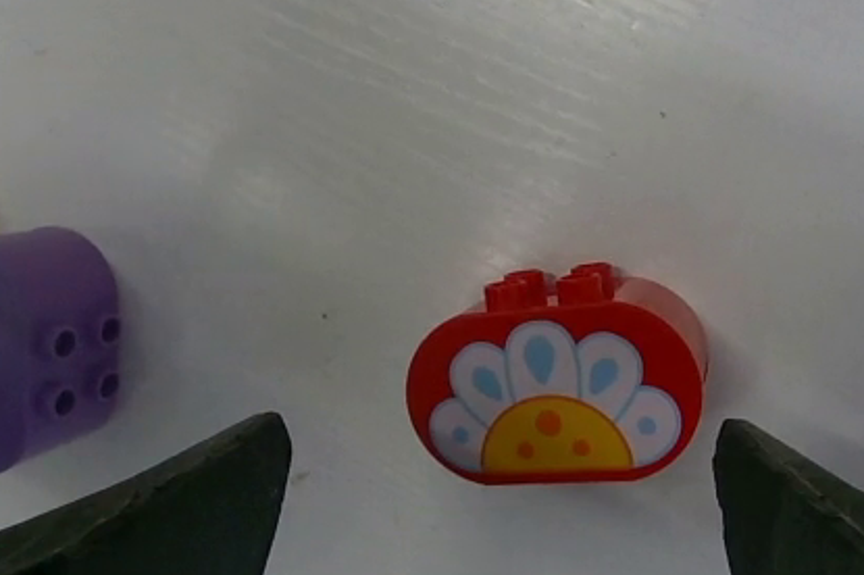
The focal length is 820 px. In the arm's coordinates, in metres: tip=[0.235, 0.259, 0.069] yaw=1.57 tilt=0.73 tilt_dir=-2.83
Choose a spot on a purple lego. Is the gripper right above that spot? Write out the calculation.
Purple lego: at (13, 313)
Going straight down, the gripper lands at: (534, 401)
Offset right in the image ≈ -0.133 m
Offset up in the image ≈ 0.014 m
Image right, in the arm's axes = (cos(yaw), sin(yaw)) = (cos(1.57), sin(1.57)) = (0.001, 1.000)
Image up, in the arm's axes = (-sin(yaw), cos(yaw)) = (-1.000, 0.001)
Move = offset right × image right + offset up × image up = -0.133 × (0.001, 1.000) + 0.014 × (-1.000, 0.001) = (-0.014, -0.133) m
New position = tip + move = (0.235, 0.259) + (-0.014, -0.133) = (0.221, 0.126) m
Distance to move = √((-0.014)² + (-0.133)²) = 0.134 m
Lined up (within 0.02 m)? 0.134 ≥ 0.02, so no
